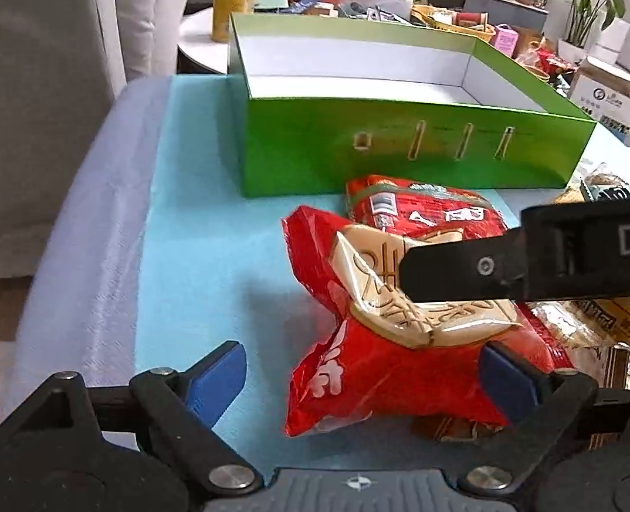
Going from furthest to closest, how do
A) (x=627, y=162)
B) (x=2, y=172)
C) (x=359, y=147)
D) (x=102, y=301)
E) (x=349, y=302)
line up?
(x=2, y=172) > (x=627, y=162) > (x=359, y=147) > (x=102, y=301) > (x=349, y=302)

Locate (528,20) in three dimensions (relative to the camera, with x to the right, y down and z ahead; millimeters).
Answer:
(1321, -1500, 2261)

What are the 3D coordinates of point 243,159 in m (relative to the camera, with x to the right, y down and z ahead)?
(-0.044, -0.058, 0.262)

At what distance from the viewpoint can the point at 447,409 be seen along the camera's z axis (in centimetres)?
14.8

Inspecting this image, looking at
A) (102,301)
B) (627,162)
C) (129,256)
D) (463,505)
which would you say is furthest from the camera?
(627,162)

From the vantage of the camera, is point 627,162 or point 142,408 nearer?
point 142,408

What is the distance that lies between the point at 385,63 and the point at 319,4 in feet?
1.998

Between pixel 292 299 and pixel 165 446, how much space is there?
0.147 meters

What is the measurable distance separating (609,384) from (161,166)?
29.5 cm

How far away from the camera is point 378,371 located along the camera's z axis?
5.46 inches

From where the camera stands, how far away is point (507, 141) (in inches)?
11.21

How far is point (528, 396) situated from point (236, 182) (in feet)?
0.757

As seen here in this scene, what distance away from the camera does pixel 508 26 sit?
211.3 cm

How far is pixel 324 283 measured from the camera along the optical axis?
0.576 ft

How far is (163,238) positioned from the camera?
0.782ft

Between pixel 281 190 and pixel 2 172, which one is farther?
pixel 2 172

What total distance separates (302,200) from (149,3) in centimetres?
36.7

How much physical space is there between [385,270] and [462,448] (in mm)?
82

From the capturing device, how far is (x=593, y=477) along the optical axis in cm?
5.2

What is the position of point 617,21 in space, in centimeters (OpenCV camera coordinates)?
(211.6, -168.7, 225.1)

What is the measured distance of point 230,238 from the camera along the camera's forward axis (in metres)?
0.245

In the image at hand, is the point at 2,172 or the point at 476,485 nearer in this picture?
the point at 476,485

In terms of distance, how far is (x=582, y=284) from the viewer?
0.078 metres
